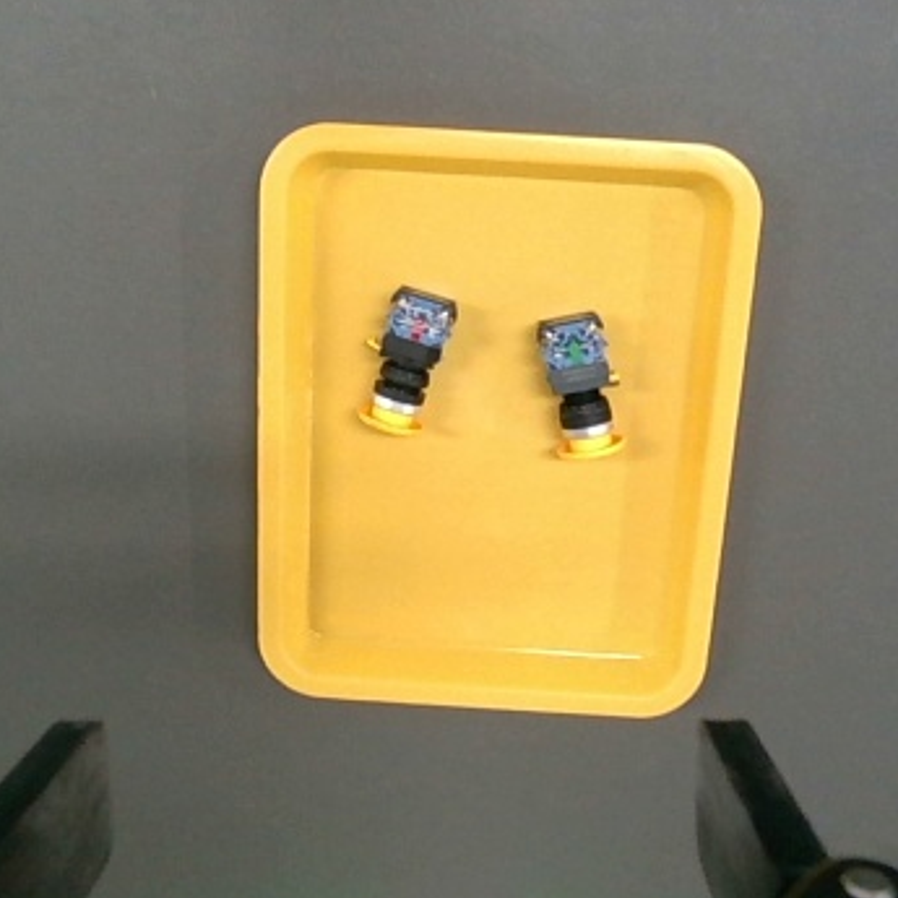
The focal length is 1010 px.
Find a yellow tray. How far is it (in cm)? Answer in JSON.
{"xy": [451, 566], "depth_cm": 61.0}
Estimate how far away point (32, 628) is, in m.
0.633
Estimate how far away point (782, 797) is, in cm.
12.4
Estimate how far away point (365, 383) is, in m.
0.584
